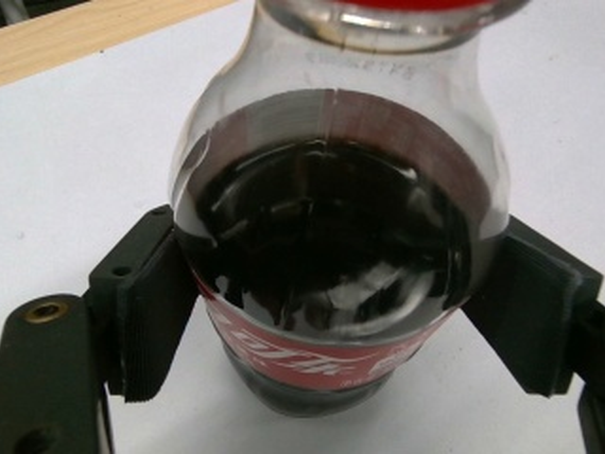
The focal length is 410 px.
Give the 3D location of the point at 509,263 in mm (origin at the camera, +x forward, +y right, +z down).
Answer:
(90, 45, 8)

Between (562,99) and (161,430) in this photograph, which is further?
(562,99)

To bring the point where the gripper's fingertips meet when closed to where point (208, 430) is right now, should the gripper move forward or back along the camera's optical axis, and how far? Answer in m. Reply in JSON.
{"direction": "forward", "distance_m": 0.031}

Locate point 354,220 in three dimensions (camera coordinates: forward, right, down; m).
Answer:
(0.071, 0.009, -0.001)

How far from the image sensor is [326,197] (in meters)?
0.071

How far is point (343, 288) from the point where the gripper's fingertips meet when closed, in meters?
0.042

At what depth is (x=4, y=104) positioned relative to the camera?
0.228 meters

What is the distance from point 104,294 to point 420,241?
57 millimetres

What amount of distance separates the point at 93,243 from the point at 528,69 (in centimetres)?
27.0

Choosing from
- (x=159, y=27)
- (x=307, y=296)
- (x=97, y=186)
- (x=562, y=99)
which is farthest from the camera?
(x=159, y=27)

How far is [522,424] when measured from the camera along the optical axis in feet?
0.492

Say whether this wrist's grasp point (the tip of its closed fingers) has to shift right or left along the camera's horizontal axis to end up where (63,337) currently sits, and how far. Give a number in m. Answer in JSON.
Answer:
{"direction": "left", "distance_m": 0.045}

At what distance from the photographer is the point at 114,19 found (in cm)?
30.9

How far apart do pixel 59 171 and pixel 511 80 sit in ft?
0.861

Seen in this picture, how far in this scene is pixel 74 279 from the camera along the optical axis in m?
0.173

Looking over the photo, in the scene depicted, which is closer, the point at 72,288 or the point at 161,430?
the point at 161,430

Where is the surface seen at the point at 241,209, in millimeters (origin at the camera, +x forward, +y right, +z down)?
(74, -11, -3)

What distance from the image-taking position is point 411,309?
7.4 centimetres

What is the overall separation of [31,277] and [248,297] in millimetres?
146

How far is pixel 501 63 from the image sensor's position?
0.855 feet

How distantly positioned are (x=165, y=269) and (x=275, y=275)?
0.026 metres

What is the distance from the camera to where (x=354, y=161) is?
7.1 cm

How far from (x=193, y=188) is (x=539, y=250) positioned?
2.76 inches

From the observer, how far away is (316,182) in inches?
2.79

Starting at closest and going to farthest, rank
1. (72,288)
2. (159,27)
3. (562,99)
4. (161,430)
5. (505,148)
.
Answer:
(161,430) < (72,288) < (505,148) < (562,99) < (159,27)

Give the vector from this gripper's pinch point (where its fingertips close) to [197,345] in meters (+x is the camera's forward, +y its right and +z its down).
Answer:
(0.047, -0.049, 0.039)
